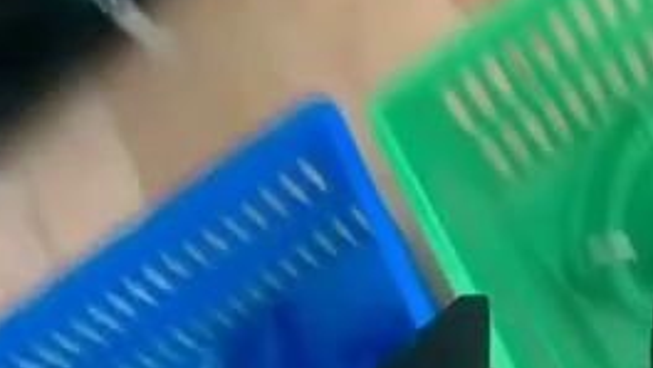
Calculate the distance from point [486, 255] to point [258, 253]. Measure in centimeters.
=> Approximately 8.0 cm.
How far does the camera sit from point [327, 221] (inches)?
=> 9.7 in, roughly.
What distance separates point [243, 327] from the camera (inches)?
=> Roughly 10.4 in.
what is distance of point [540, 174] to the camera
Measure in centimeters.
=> Its depth is about 23.2 cm.
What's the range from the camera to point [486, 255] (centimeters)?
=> I'd say 19.4 cm.
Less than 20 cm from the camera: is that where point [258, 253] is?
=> nope
